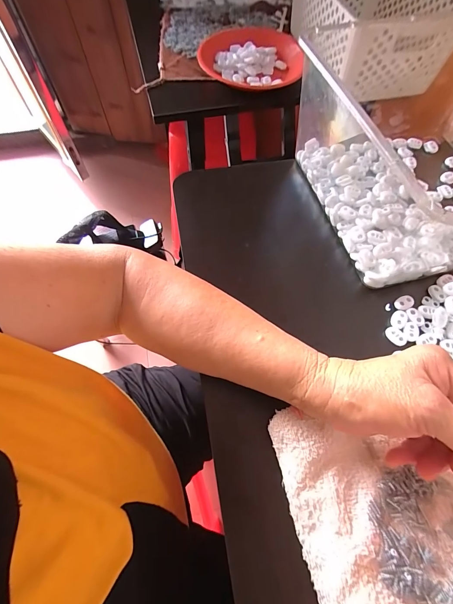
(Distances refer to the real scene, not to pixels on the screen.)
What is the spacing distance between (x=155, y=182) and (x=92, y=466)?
63.68 inches

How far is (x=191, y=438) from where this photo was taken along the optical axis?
0.441m

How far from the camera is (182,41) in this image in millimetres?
604

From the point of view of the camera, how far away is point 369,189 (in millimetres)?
423

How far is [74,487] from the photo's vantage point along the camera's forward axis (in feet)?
0.641

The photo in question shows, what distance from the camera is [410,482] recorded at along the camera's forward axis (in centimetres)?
24.1

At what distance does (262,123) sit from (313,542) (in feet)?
2.393

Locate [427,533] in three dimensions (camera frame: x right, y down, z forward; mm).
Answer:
(157, 183, 227)

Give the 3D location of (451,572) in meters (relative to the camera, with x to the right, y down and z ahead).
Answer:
(0.169, 0.204, 0.216)

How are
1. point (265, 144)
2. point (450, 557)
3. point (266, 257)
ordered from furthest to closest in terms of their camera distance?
point (265, 144) > point (266, 257) > point (450, 557)

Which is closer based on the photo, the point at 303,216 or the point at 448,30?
the point at 303,216

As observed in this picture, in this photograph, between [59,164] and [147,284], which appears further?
[59,164]

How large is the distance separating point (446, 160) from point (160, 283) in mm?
479

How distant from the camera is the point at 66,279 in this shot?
244 mm

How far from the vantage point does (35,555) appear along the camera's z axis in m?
0.167

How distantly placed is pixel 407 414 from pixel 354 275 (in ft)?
0.705

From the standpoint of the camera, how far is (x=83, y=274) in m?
0.257

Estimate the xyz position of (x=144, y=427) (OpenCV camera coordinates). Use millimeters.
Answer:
(-98, 152, 348)

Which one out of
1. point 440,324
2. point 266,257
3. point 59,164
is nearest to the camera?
point 440,324

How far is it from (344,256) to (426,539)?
29.0 cm

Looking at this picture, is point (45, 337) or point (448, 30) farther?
point (448, 30)

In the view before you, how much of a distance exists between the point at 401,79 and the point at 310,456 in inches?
23.93

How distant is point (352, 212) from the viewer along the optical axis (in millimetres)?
380
